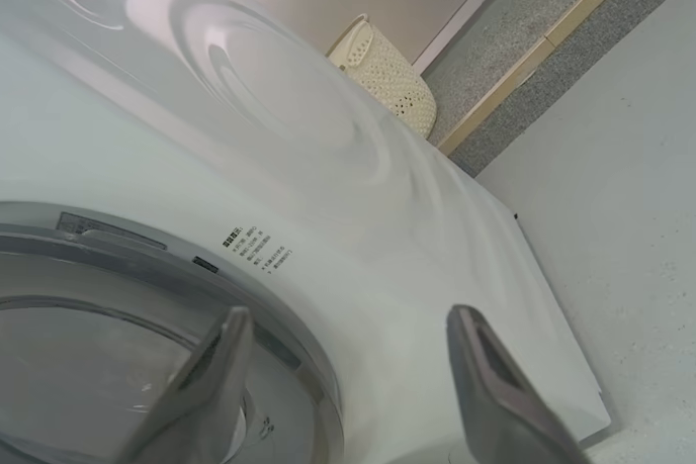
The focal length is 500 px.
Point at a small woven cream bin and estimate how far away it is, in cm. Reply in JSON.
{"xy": [363, 55], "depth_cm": 101.0}
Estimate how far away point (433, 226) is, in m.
0.562
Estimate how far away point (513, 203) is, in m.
0.956
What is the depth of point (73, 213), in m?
0.371
